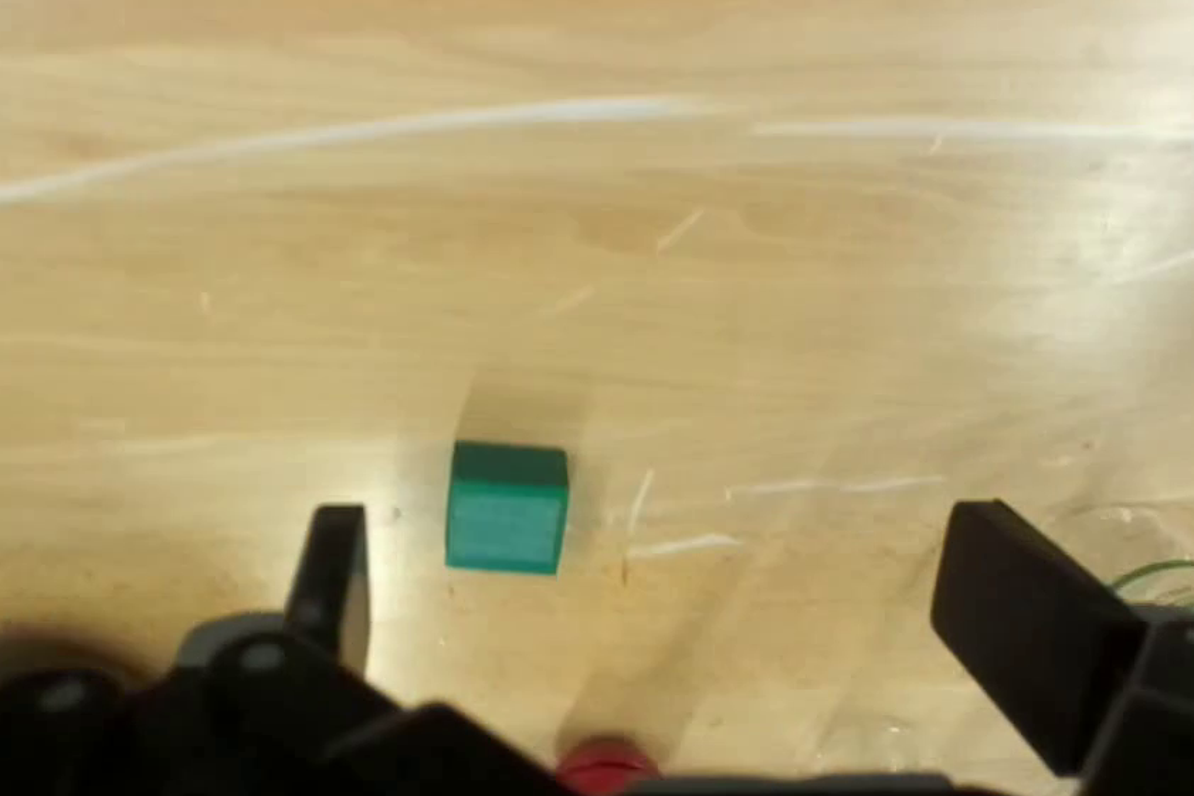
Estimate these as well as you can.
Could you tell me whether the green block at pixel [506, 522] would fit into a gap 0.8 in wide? no
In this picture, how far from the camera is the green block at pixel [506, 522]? approximately 0.340 m
